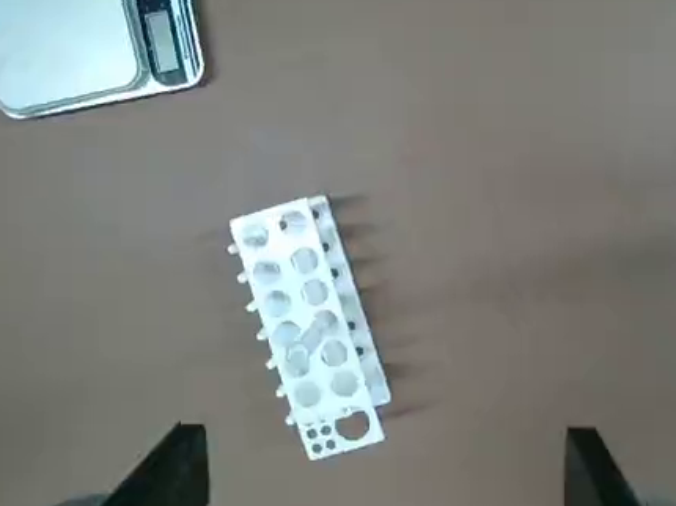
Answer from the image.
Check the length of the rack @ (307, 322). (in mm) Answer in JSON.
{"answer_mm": 226}
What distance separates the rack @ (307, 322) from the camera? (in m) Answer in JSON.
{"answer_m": 0.525}
